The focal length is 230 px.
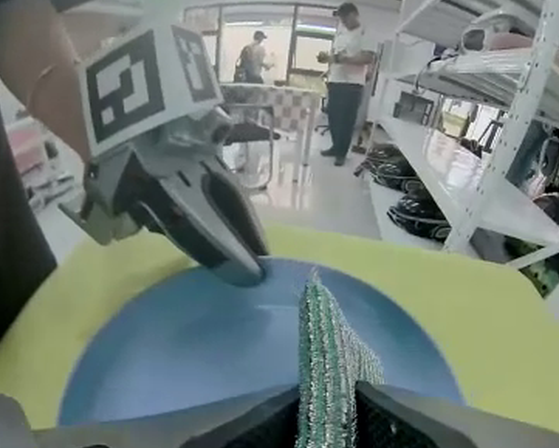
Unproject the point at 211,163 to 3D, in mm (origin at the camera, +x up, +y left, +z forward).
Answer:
(51, 58, 203)

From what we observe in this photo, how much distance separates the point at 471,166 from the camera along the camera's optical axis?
3.142ft

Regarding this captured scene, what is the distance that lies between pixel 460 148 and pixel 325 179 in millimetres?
1260

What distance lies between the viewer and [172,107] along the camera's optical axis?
131 millimetres

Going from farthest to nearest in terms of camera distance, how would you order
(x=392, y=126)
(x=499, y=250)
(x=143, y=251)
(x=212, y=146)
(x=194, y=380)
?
(x=392, y=126), (x=499, y=250), (x=143, y=251), (x=212, y=146), (x=194, y=380)

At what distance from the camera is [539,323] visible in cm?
15.7

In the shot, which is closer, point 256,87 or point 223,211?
point 223,211

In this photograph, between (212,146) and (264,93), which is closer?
(212,146)

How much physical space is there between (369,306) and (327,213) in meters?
1.677

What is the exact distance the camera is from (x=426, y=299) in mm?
208

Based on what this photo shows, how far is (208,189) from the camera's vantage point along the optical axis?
0.185 m

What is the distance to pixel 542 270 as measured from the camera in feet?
1.915

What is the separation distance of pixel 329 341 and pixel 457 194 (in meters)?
0.759

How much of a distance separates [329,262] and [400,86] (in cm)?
512.2

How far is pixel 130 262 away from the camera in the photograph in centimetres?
25.8

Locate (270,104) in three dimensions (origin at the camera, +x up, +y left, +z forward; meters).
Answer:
(0.923, 0.094, 1.804)

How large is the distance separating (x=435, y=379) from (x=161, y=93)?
0.799 ft

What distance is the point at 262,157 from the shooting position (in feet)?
7.698

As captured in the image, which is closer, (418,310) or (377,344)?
(377,344)

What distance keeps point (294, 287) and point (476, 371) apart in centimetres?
18.5

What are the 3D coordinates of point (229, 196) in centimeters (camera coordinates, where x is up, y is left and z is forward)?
(2.5, 4.4, 21.4)

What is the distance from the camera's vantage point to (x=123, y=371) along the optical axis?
14.7 centimetres

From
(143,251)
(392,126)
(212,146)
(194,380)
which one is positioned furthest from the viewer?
(392,126)
